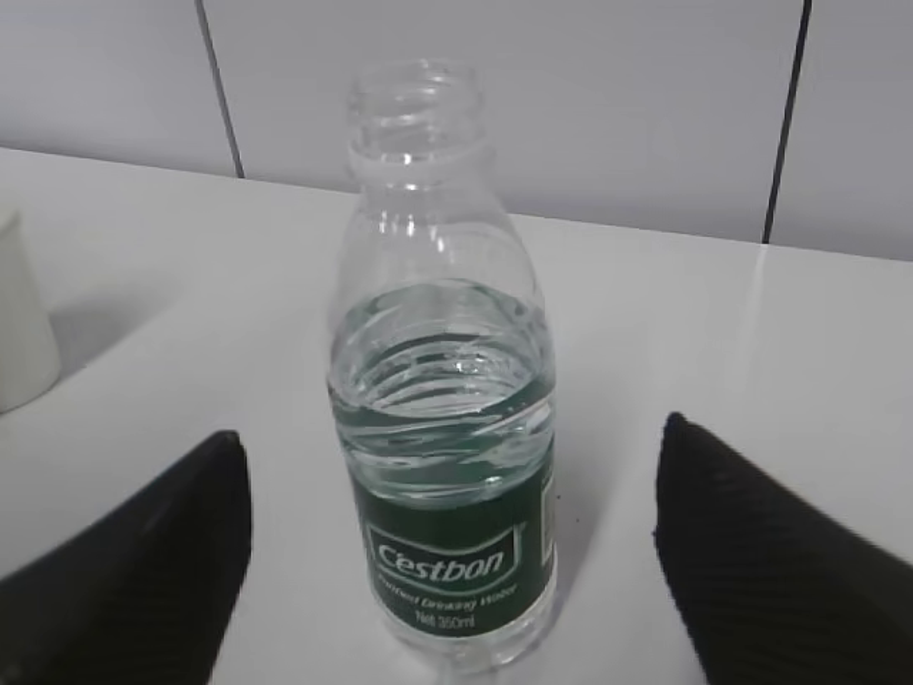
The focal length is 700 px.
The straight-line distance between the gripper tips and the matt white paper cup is 308 mm.
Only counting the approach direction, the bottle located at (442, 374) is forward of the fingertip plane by 51 mm.
